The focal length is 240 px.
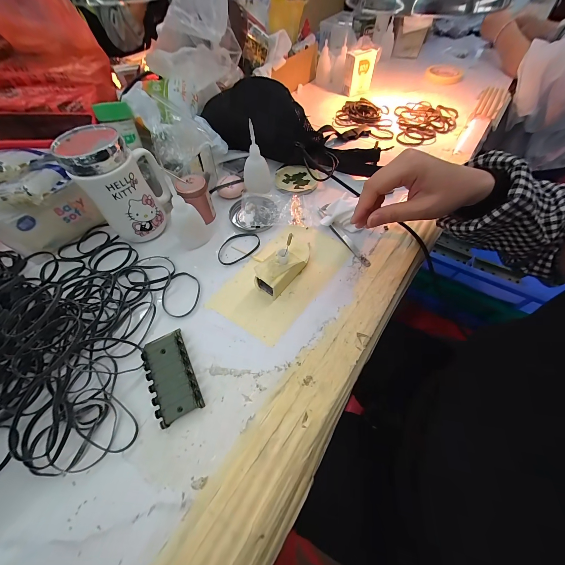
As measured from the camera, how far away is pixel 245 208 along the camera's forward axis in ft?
1.363

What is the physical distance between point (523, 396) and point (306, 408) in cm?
31.5

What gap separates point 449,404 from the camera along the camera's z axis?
0.365 metres

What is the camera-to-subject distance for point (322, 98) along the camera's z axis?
69.3cm

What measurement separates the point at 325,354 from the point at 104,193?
33.2 centimetres

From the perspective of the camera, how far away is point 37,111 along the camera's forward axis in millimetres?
351

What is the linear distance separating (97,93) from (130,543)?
1.872ft

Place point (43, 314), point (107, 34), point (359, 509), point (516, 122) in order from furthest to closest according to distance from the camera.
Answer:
point (107, 34), point (516, 122), point (359, 509), point (43, 314)

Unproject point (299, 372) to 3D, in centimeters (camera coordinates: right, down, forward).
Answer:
(1.9, 10.0, 26.7)

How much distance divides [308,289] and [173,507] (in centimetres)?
25.6

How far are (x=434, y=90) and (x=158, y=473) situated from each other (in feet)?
3.283

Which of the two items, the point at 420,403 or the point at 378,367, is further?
the point at 378,367

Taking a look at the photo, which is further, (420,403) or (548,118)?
(548,118)

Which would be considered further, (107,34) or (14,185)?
(107,34)

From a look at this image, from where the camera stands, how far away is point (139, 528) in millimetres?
202

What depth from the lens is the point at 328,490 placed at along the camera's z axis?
1.265 ft

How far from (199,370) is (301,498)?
0.156m

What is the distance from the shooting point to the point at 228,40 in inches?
17.22

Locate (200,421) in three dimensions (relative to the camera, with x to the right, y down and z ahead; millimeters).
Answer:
(-83, 140, 244)

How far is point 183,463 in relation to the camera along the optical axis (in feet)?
0.741

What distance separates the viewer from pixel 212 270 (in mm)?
345

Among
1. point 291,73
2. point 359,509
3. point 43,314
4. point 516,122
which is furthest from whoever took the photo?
point 516,122

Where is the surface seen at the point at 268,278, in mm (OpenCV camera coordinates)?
(-17, -5, 293)
